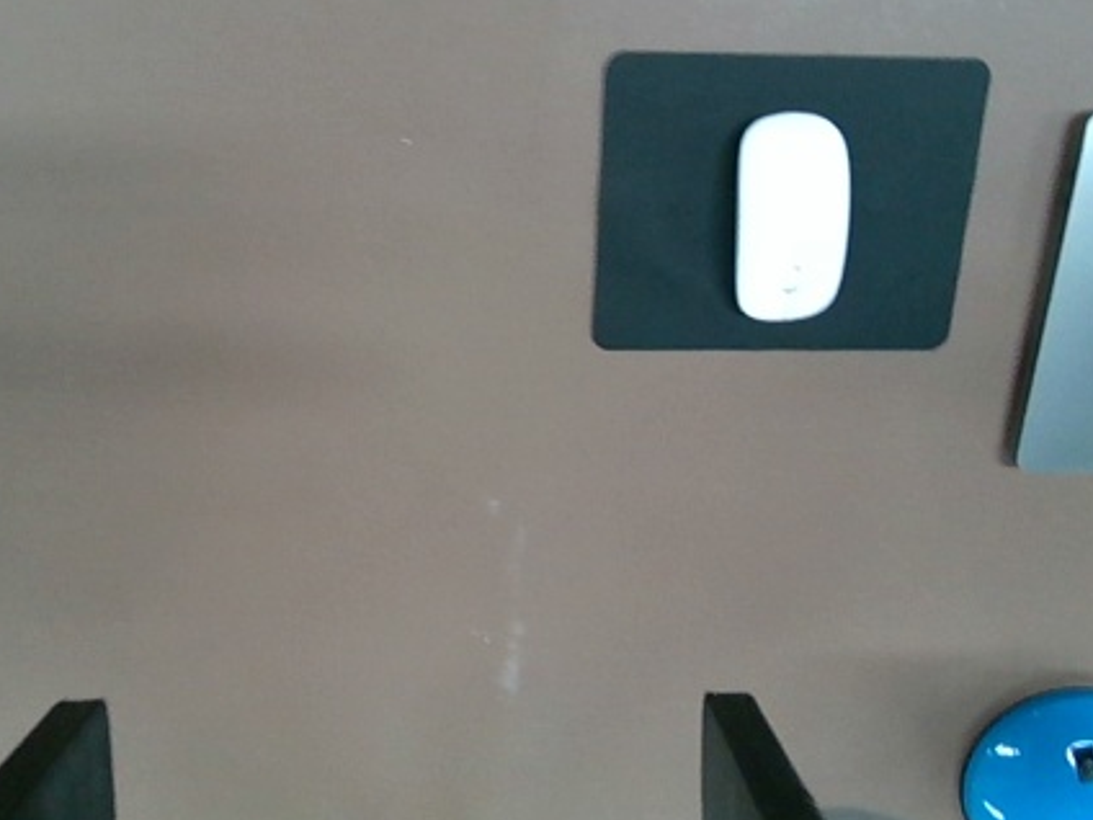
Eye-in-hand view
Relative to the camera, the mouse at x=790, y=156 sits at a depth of 52 cm.
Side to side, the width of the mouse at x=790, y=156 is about 6 cm.
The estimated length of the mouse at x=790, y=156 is 11 cm.
